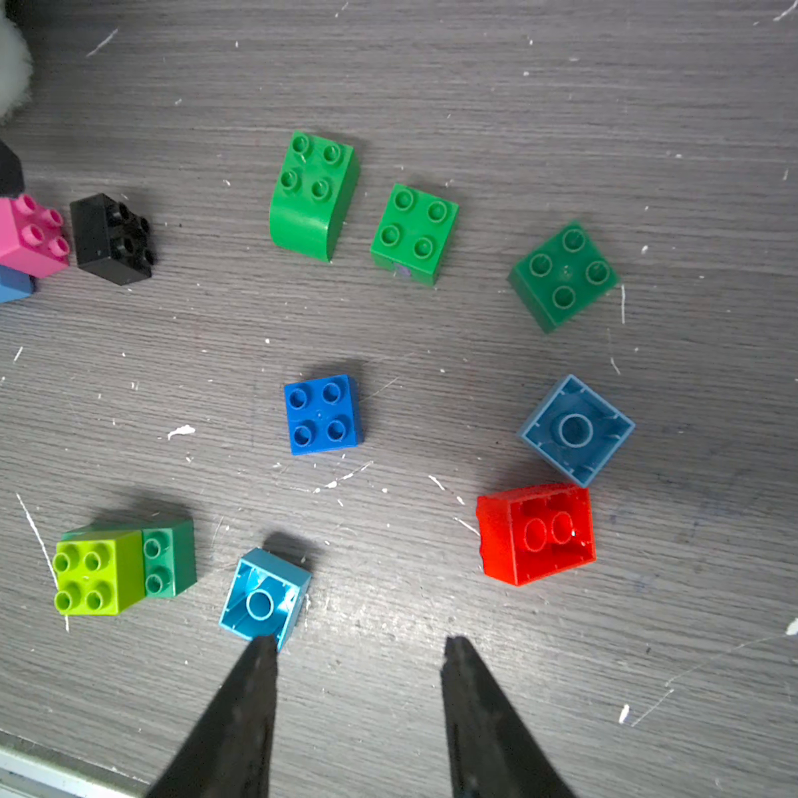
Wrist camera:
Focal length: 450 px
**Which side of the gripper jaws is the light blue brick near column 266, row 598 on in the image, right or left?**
left

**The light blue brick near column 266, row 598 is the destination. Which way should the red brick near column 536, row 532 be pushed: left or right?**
left

